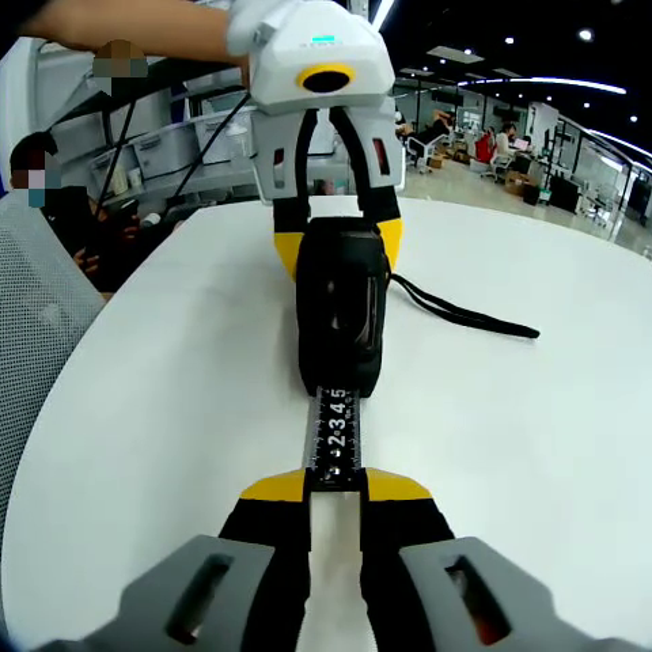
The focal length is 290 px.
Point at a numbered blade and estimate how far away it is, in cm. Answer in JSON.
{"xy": [336, 451], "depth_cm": 12.3}
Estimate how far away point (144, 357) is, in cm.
18.6
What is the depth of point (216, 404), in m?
0.16
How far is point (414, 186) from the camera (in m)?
3.05
